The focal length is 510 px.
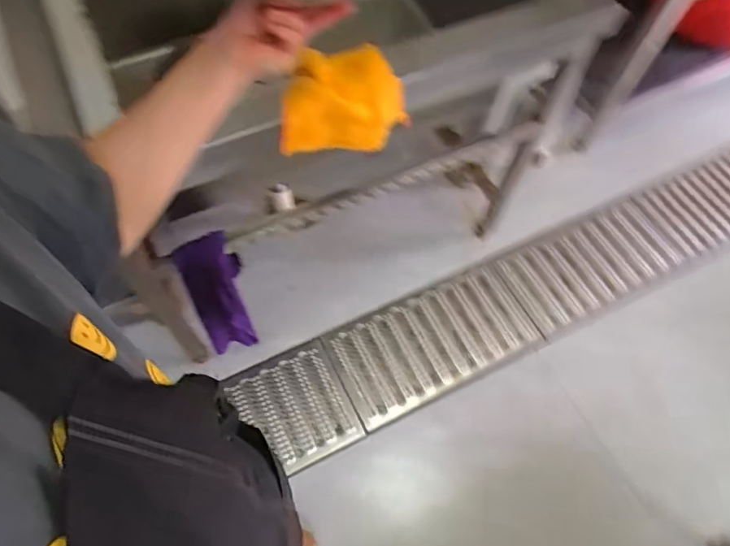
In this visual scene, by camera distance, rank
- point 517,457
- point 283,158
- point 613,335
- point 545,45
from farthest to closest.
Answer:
point 613,335
point 517,457
point 283,158
point 545,45

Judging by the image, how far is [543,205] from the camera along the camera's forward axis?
154.3 centimetres

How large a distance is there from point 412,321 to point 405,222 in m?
0.315

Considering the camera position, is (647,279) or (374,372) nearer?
(374,372)

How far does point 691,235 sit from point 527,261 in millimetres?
535

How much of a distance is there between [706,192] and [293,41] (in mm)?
1615

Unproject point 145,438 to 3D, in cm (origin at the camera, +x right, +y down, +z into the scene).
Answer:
(-10.8, 8.1, 25.1)

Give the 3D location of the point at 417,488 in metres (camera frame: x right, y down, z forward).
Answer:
(0.129, 0.529, 1.254)

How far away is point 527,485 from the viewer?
124.7 centimetres

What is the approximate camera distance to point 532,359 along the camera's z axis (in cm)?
135.4

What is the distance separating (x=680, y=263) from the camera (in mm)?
1517

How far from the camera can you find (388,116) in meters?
0.790

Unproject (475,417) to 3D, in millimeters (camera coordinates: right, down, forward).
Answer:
(282, 368, 1306)

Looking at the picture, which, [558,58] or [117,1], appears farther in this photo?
[117,1]

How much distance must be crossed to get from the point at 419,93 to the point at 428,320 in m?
0.718

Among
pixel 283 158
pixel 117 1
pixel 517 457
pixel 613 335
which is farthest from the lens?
pixel 613 335

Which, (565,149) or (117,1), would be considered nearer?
(117,1)

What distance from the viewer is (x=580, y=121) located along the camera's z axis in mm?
1548

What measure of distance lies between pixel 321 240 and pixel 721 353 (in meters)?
1.184

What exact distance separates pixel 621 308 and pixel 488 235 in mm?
423

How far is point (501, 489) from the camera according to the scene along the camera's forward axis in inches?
48.93

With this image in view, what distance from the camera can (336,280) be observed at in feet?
5.115

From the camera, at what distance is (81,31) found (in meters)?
0.763
